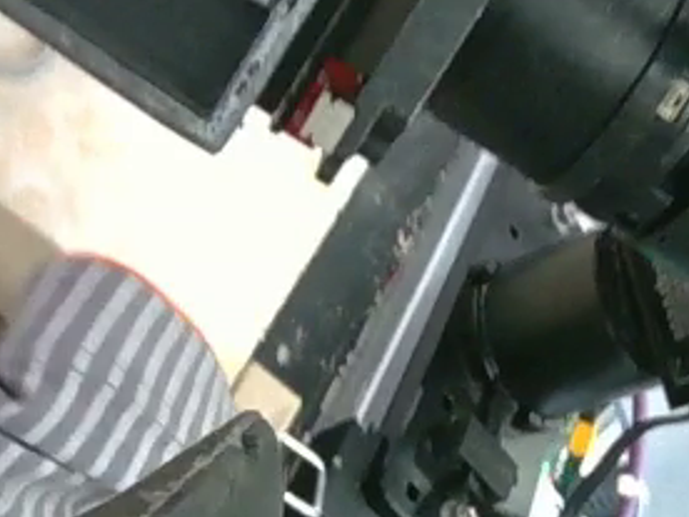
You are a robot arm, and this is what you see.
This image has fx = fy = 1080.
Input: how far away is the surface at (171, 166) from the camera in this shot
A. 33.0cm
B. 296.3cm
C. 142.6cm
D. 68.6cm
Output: A. 33.0cm
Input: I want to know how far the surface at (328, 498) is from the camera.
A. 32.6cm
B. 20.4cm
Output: A. 32.6cm
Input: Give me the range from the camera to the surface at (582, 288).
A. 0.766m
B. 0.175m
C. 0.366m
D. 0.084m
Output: C. 0.366m
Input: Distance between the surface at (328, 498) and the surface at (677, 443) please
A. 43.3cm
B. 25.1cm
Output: B. 25.1cm
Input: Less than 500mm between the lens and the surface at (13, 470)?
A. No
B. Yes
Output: B. Yes
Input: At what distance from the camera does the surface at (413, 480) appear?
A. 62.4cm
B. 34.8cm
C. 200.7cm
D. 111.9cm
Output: B. 34.8cm
